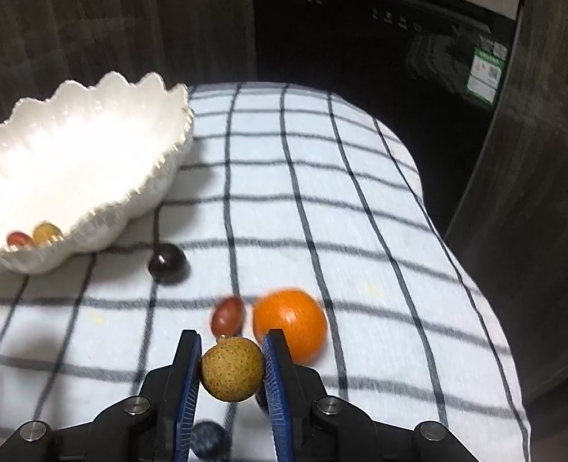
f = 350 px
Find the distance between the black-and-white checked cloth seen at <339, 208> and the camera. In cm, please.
28.9cm

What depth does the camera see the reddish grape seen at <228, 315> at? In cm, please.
20.3cm

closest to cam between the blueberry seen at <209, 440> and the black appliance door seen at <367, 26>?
the blueberry

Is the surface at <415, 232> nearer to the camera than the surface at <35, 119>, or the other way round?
the surface at <415, 232>

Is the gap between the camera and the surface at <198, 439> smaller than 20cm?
yes

